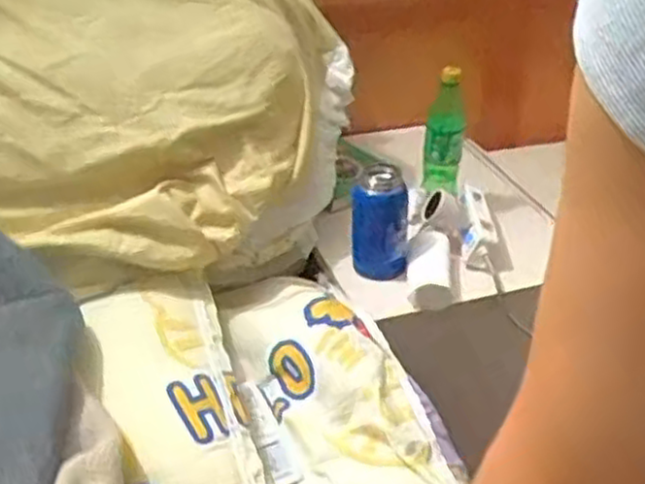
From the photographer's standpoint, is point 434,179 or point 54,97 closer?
point 54,97

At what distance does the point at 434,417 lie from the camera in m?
0.93

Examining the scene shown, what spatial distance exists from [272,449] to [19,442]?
30.3cm

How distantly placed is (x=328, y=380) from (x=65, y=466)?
0.35 m

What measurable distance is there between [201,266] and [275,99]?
238 millimetres

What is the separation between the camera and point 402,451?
2.896 feet

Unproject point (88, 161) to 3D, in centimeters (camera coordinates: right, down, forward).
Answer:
(-27.6, -9.5, 89.6)

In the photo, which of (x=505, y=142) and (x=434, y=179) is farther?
(x=505, y=142)

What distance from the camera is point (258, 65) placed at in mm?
964

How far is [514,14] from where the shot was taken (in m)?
1.47

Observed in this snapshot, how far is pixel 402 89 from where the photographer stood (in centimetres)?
129.7

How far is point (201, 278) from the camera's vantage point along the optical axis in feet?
3.32

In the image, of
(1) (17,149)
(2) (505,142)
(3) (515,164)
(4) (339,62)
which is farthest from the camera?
(2) (505,142)

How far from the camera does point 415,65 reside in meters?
1.31

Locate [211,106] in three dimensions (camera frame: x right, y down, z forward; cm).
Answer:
(-13.6, -16.7, 92.9)

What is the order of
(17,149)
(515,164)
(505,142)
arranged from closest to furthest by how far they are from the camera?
(17,149) → (515,164) → (505,142)

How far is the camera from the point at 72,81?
89.8 centimetres

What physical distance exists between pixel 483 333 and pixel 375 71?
0.46 metres

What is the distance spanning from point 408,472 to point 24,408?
1.389 feet

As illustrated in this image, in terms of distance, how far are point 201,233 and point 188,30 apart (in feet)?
0.80

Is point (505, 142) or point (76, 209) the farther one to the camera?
point (505, 142)

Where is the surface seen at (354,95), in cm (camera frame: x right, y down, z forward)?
(4.8, -22.3, 114.7)

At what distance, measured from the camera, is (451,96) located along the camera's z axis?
1098 millimetres
